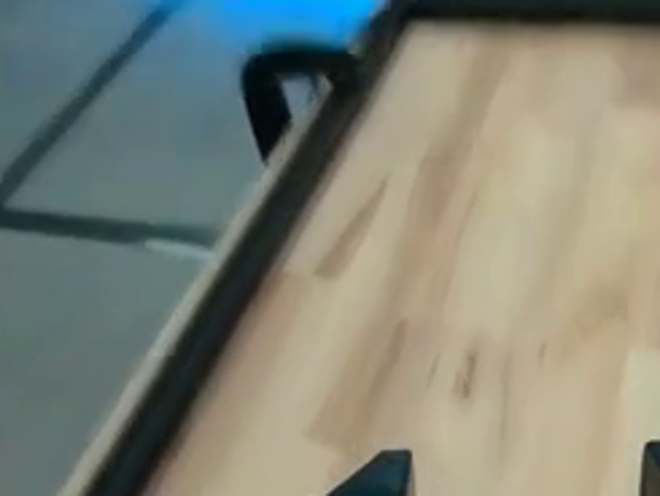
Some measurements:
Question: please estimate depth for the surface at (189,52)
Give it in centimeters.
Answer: Approximately 258.4cm

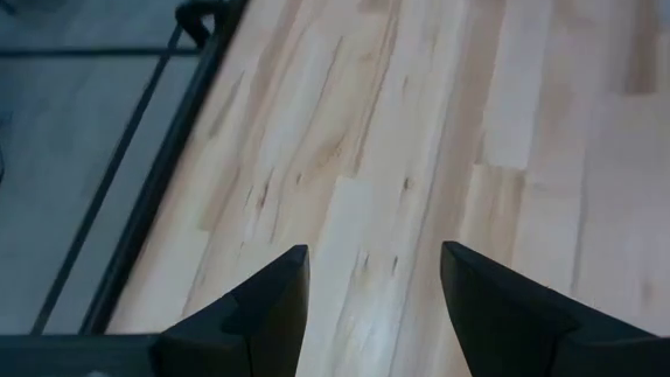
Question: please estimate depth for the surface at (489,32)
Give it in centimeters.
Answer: Approximately 39.1cm

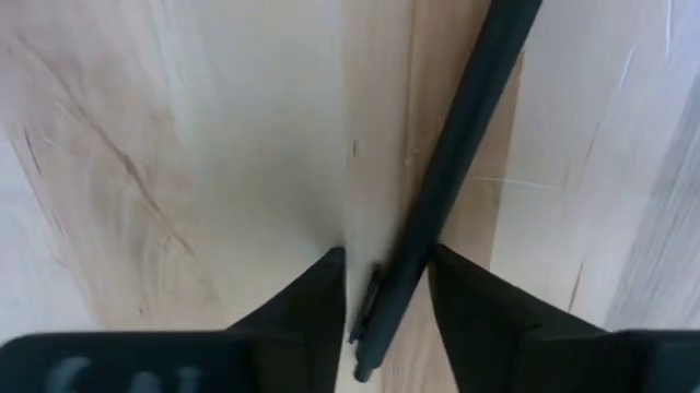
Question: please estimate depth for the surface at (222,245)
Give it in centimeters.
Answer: Approximately 9.6cm

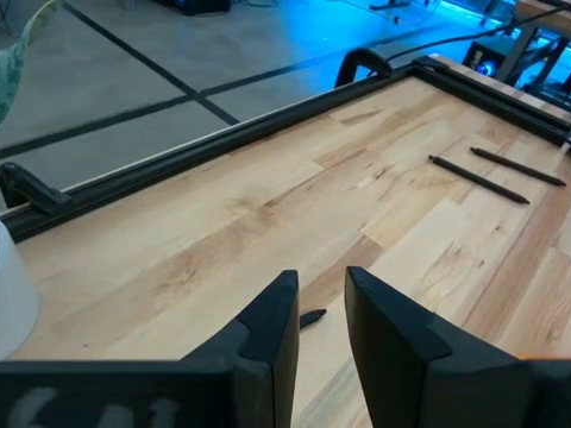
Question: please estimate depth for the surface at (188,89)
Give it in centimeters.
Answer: Approximately 230.0cm

